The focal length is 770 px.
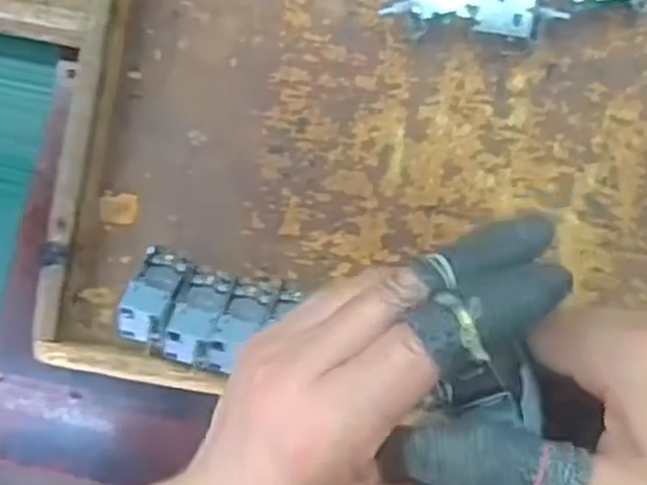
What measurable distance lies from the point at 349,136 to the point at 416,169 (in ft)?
0.141

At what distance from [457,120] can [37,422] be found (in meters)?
0.307

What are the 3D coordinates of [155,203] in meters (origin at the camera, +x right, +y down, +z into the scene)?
(-0.096, -0.022, 0.451)

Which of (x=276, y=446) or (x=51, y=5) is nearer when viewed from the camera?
(x=276, y=446)

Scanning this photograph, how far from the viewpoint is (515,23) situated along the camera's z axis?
1.383 ft

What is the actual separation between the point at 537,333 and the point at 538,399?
0.074 ft

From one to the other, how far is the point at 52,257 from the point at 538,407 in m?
0.284

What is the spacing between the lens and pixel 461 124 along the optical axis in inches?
17.58

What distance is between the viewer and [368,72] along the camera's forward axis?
44.9 cm

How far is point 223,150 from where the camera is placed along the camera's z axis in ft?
1.484

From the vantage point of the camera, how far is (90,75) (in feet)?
1.404

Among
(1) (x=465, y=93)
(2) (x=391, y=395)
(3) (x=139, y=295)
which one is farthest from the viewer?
(1) (x=465, y=93)

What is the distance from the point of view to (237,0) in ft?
1.481

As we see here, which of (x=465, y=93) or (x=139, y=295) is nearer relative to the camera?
(x=139, y=295)

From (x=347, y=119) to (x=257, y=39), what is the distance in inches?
2.70

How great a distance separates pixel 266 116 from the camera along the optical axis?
0.452 meters

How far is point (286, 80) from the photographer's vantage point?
1.483 ft

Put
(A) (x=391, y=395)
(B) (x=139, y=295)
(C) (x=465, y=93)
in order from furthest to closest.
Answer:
(C) (x=465, y=93), (B) (x=139, y=295), (A) (x=391, y=395)

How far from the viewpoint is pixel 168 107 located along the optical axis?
1.482 feet

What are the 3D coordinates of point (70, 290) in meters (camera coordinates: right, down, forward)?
(-0.144, 0.028, 0.448)

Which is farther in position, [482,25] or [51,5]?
[51,5]

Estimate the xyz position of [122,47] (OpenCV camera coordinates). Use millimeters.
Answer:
(-113, -109, 447)

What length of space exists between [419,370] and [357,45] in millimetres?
271
